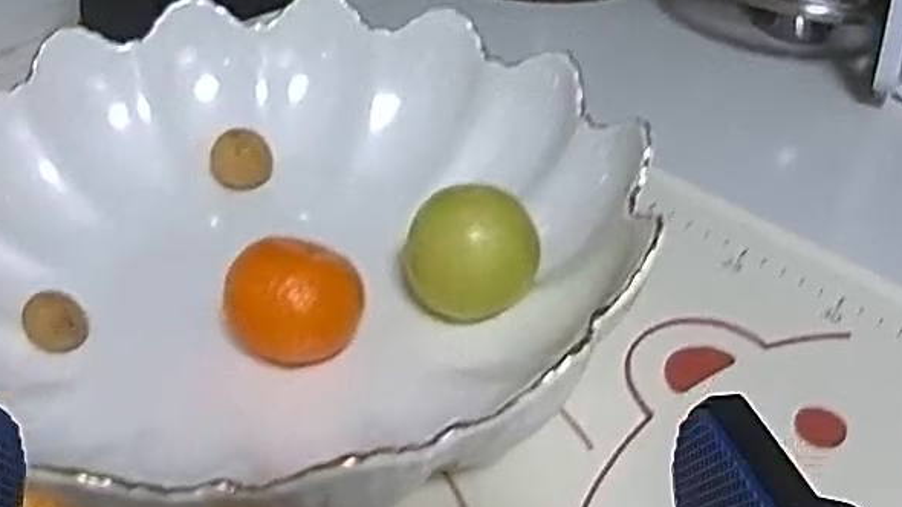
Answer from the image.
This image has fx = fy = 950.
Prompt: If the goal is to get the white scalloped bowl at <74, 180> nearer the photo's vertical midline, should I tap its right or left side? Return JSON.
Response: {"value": "left"}

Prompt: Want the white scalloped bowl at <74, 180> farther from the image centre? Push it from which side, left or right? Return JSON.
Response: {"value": "right"}

